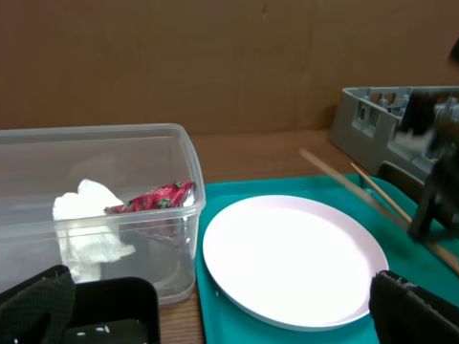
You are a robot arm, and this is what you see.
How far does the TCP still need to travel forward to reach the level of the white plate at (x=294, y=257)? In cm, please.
About 18.7 cm along the axis.
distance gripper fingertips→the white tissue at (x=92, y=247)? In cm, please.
approx 17.7 cm
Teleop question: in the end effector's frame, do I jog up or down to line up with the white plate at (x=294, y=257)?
In the gripper's own frame, pointing straight at the white plate at (x=294, y=257) requires the gripper to move down.
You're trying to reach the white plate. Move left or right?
Confirmed: right.
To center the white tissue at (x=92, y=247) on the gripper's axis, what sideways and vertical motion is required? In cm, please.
It's 10.1 cm to the left and 8.4 cm down in the gripper's frame.
